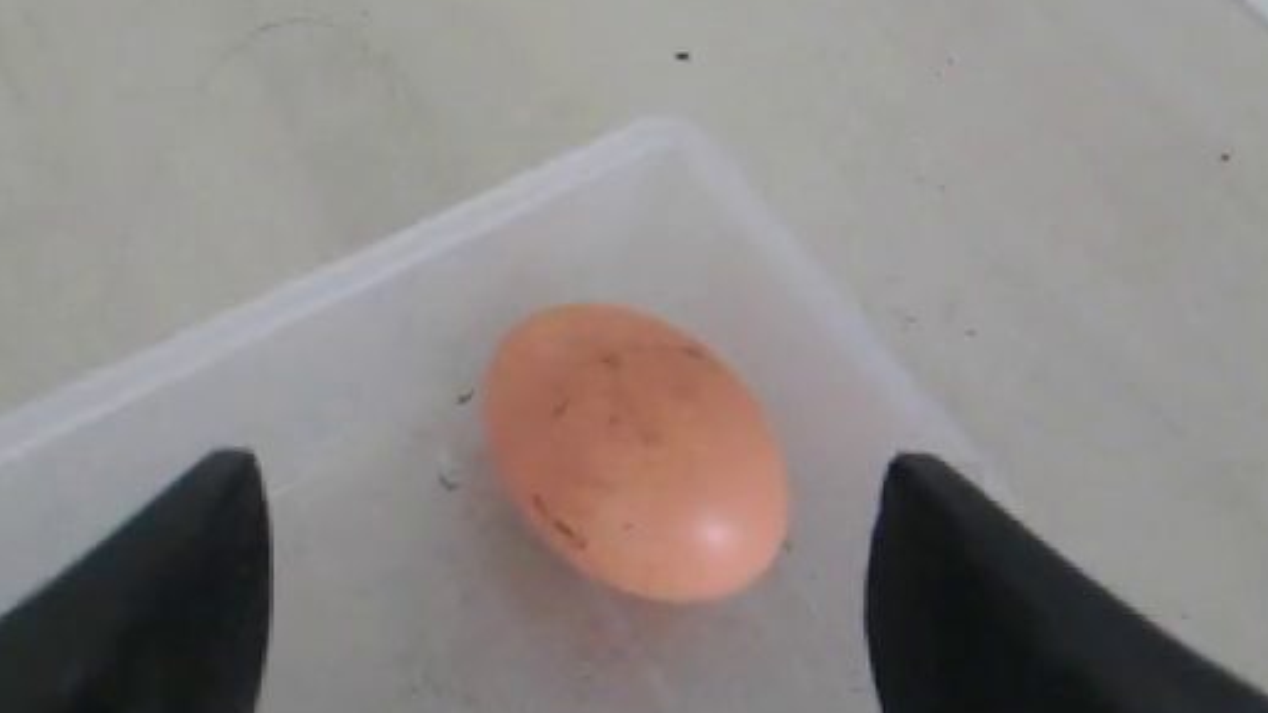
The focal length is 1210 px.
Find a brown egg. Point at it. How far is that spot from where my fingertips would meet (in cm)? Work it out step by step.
Where the fingertips would meet: at (580, 535), depth ≈ 12.0 cm
Brown egg: at (635, 455), depth ≈ 19.5 cm
Forward = object depth - fingertip depth = 19.5 - 12.0 = 7.5 cm
Right of the fingertips ≈ 0.9 cm
Down from the fingertips ≈ 0.7 cm
Total distance = sqrt(forward^2 + right^2 + down^2) = sqrt(7.5^2 + 0.9^2 + 0.7^2) = 7.6 cm
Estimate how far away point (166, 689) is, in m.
0.091
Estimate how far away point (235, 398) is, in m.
0.227
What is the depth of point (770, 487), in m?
0.193
